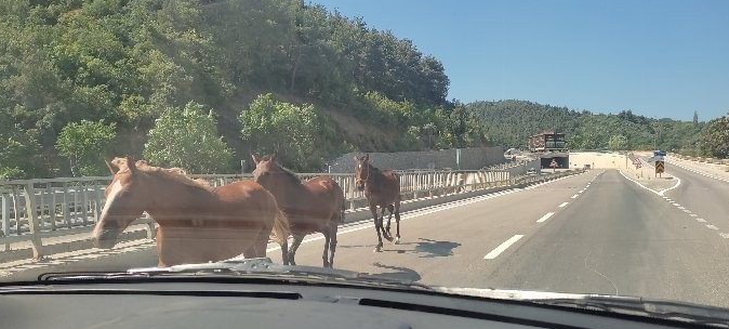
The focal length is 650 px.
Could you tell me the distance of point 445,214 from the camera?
21.2 meters

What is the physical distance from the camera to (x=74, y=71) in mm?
34298

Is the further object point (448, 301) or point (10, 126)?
point (10, 126)

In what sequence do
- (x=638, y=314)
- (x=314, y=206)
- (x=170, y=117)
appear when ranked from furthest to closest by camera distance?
(x=170, y=117)
(x=314, y=206)
(x=638, y=314)

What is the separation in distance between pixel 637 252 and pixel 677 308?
8580 mm

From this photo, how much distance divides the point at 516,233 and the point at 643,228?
3.13m

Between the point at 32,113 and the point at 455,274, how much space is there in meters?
26.6

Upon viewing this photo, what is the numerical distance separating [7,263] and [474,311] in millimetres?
9250

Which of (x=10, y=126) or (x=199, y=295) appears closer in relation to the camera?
(x=199, y=295)

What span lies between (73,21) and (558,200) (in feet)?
112

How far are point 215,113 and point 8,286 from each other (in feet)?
118

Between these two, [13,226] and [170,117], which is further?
[170,117]

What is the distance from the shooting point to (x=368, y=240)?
13.7 m

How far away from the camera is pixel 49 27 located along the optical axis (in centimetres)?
4077

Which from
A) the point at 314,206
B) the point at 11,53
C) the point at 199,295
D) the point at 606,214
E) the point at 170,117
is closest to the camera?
the point at 199,295

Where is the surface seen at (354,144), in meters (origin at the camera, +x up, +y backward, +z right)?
(1.92, -61.79, -0.99)

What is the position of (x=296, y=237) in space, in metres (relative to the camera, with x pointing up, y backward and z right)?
(-1.04, -9.16, -0.96)

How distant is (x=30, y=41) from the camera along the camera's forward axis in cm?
3438

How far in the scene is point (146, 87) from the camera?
3526cm

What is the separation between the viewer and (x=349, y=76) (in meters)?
75.5

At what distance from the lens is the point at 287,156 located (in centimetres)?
2959

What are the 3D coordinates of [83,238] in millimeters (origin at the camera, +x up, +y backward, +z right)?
(-1329, -11505, -5034)

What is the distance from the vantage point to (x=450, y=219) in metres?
19.3
